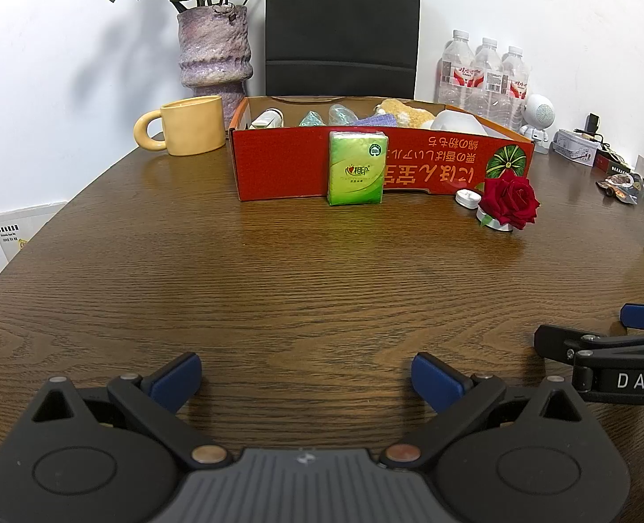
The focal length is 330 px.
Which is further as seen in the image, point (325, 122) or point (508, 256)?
point (325, 122)

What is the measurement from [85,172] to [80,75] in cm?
24.9

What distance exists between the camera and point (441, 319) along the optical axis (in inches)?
7.26

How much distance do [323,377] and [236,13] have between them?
0.551 m

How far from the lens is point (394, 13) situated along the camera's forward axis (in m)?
0.423

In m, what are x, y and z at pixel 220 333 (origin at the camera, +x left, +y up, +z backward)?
(0.055, -0.039, -0.172)

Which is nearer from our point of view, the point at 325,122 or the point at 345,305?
the point at 345,305

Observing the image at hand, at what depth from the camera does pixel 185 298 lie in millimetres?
193

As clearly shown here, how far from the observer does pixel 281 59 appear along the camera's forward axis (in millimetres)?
472

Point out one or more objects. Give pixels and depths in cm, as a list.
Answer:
- small white cap (469,198): 31.1 cm
- green tissue pack (358,168): 27.6 cm
- dark wood-grain table (293,261): 22.7 cm
- red cardboard box (284,164): 28.4 cm
- yellow mug (187,126): 40.8 cm
- purple vase (214,48): 44.1 cm

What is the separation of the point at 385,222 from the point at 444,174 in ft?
0.321

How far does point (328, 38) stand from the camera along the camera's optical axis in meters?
0.453

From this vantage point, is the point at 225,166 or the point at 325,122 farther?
the point at 325,122

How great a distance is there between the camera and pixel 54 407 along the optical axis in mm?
63

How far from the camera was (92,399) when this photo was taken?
0.245 feet

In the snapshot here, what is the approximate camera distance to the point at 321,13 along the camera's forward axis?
0.427 metres

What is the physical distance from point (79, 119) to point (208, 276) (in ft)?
2.316

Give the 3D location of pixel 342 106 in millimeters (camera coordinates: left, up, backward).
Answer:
(-31, 223, -442)
